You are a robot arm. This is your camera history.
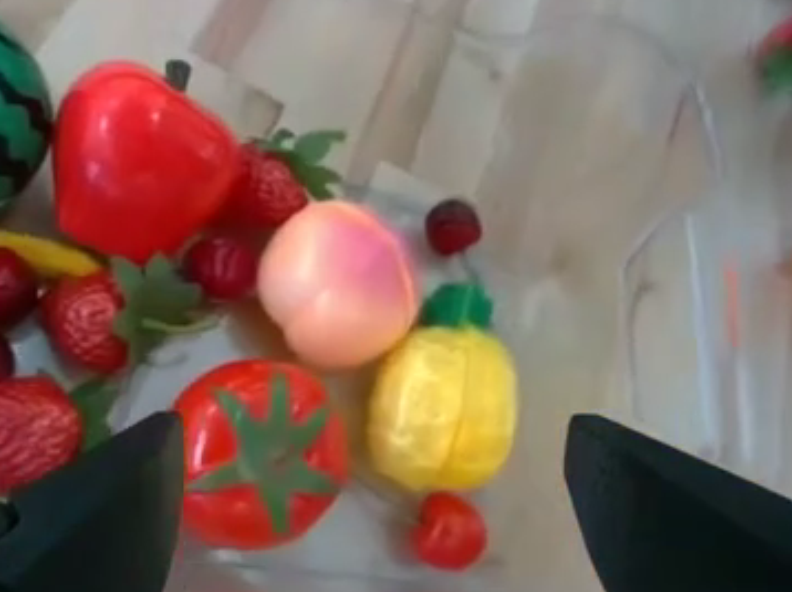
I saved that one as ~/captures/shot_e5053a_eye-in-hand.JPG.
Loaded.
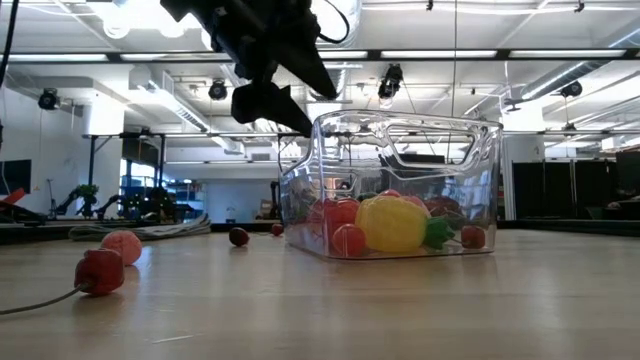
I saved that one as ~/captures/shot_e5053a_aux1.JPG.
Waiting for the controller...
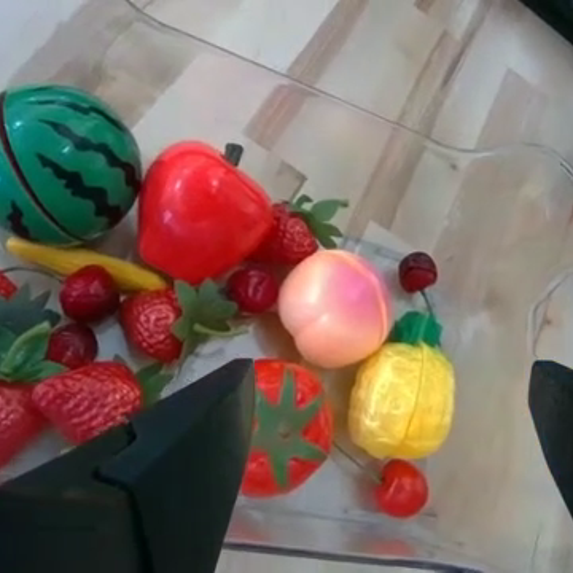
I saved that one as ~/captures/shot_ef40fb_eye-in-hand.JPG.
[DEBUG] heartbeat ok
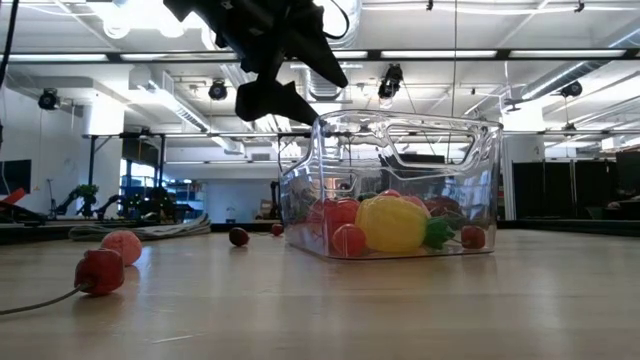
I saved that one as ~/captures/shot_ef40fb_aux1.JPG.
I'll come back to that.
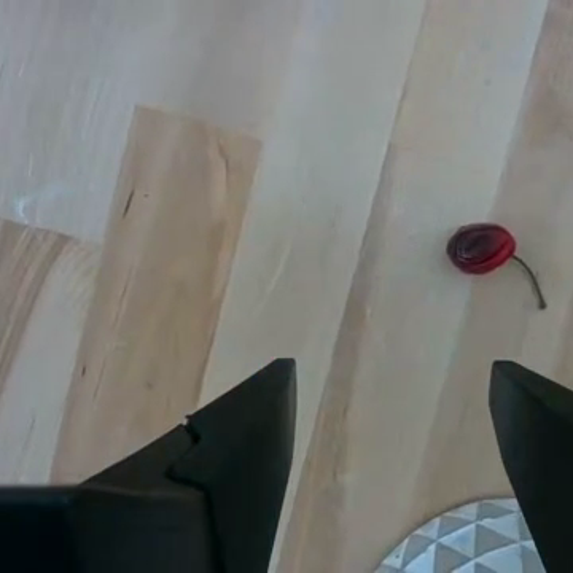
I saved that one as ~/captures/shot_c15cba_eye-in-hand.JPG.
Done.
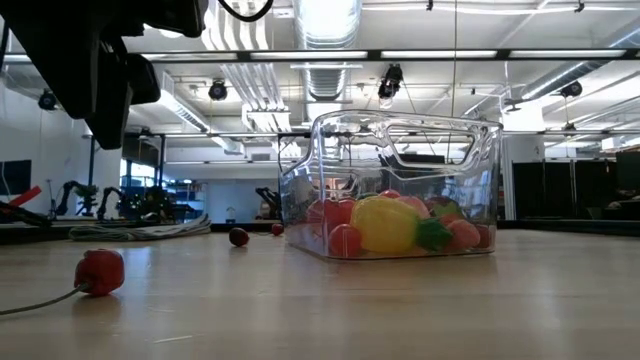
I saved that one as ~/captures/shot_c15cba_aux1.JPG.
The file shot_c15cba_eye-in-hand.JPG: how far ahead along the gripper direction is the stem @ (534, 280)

Roughly 0.098 m ahead of the tips.

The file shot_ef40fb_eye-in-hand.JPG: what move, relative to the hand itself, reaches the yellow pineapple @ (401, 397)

Approximately 0.013 m to the right, 0.066 m down and 0.102 m forward.

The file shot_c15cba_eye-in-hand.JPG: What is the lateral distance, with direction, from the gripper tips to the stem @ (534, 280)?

Best guess: 0.064 m to the right.

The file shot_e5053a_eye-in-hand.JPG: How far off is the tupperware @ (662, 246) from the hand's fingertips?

It's 0.279 m.

